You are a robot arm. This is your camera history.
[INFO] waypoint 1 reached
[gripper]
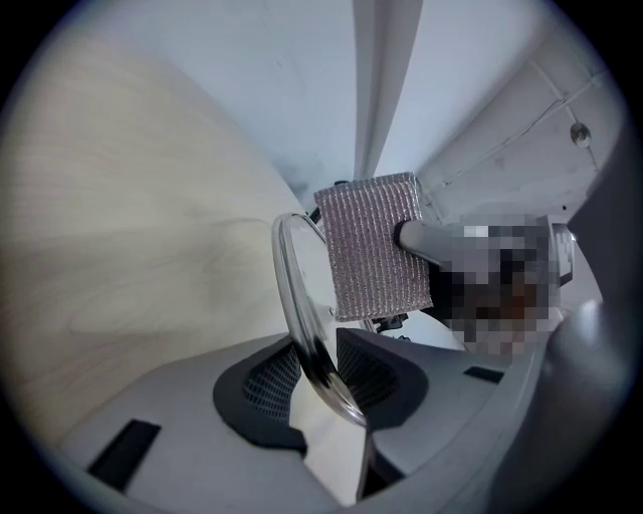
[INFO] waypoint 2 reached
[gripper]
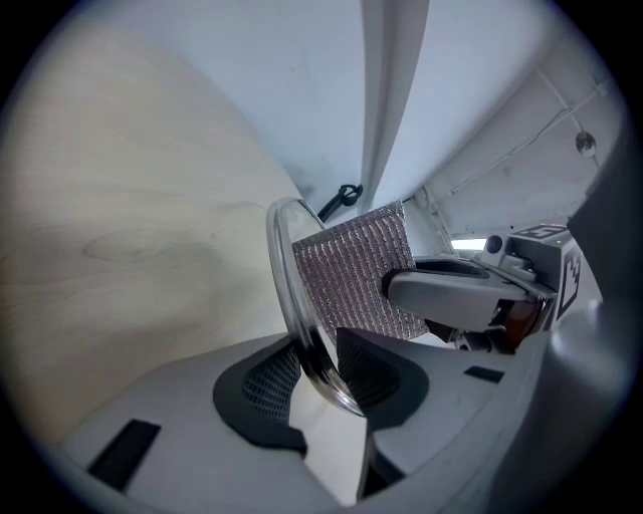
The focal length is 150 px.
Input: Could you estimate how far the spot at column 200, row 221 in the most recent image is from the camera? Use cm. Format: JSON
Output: {"result_cm": 11.5}
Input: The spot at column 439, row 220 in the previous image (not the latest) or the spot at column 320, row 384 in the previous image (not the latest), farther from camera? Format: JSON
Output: {"result": "spot at column 439, row 220 in the previous image (not the latest)"}
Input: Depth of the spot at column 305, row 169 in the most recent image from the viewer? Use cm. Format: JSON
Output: {"result_cm": 104.8}
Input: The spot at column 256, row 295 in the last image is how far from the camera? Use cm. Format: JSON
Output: {"result_cm": 14.3}
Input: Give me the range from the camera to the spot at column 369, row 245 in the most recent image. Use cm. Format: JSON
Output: {"result_cm": 9.5}
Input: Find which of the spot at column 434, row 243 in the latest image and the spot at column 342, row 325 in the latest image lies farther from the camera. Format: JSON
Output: {"result": "spot at column 434, row 243 in the latest image"}
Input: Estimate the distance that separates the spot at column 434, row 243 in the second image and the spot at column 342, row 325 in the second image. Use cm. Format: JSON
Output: {"result_cm": 463.1}
